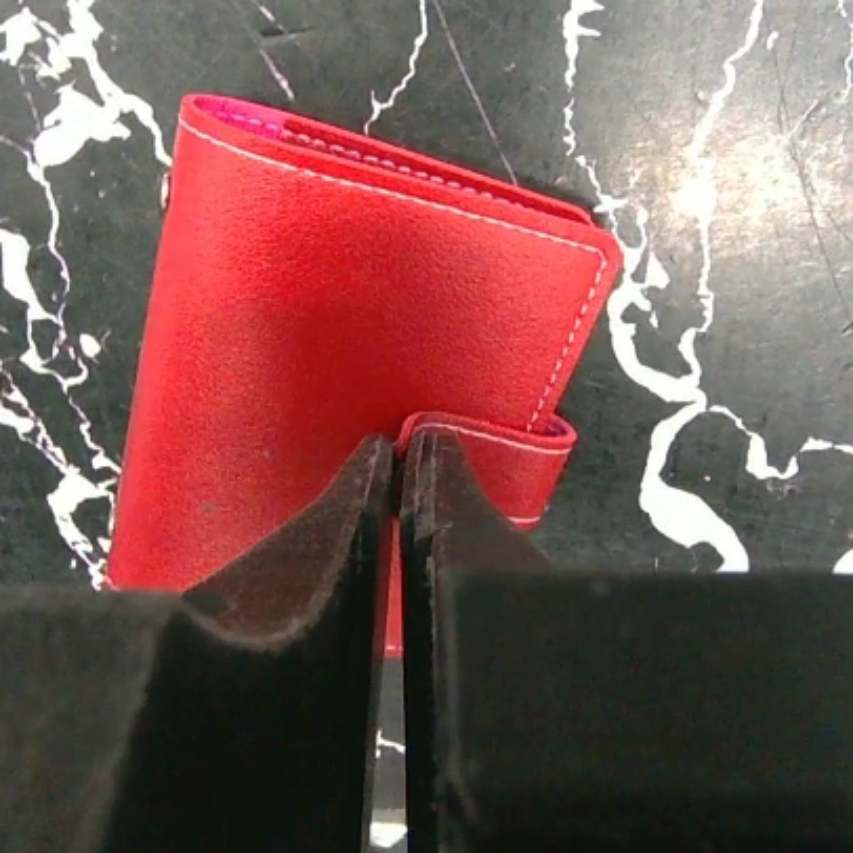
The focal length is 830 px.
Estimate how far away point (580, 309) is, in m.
0.14
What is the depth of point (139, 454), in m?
0.15
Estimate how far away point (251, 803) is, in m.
0.05
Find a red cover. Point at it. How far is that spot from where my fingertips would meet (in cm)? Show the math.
Where the fingertips would meet: pixel (403, 449), depth ≈ 14.9 cm
Red cover: pixel (356, 286), depth ≈ 13.7 cm
Ahead = object depth - fingertip depth = 13.7 - 14.9 = -1.2 cm
Right of the fingertips ≈ -0.7 cm
Down from the fingertips ≈ -2.8 cm
Distance = √(ahead² + right² + down²) = √((-1.2)² + (-0.7)² + (-2.8)²) = 3.1 cm
